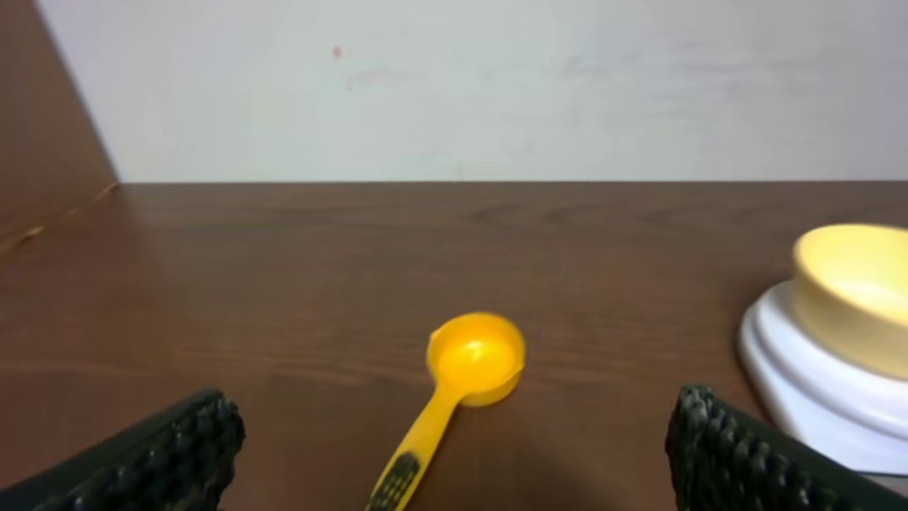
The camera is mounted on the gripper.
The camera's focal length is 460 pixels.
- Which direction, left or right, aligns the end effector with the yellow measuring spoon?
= right
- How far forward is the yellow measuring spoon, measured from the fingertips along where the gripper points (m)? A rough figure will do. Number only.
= 0.20
